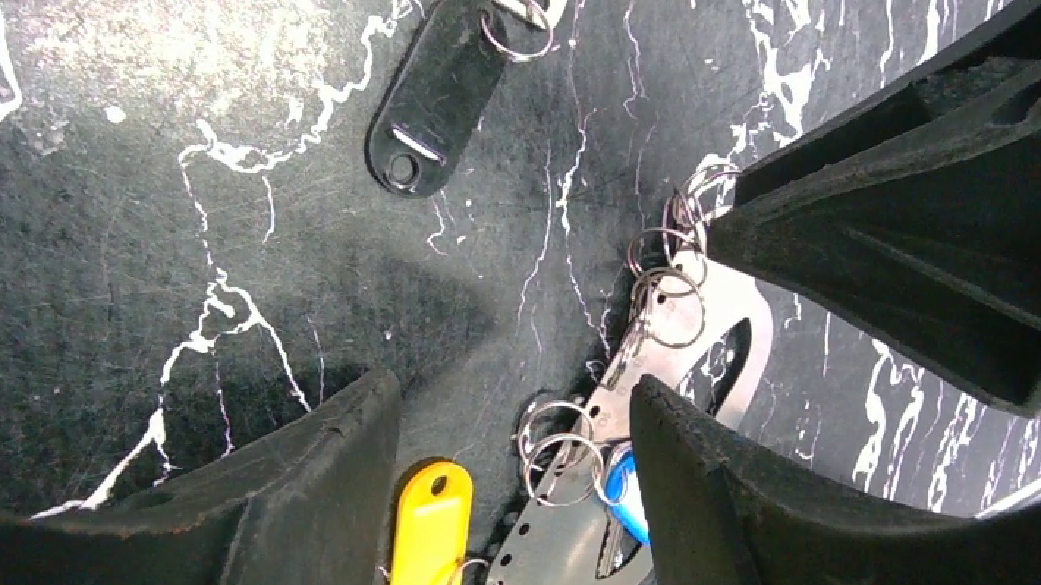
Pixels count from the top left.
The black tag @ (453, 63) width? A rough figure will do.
0.02 metres

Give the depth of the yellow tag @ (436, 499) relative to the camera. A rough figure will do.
0.17 metres

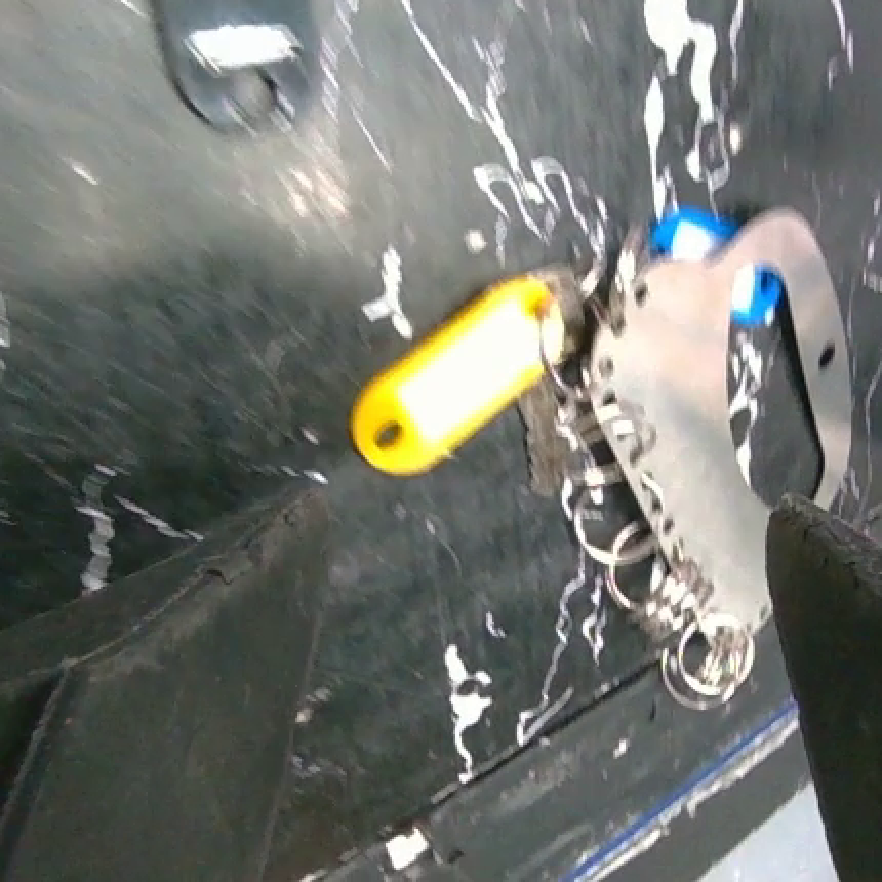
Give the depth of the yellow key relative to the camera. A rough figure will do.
0.17 metres

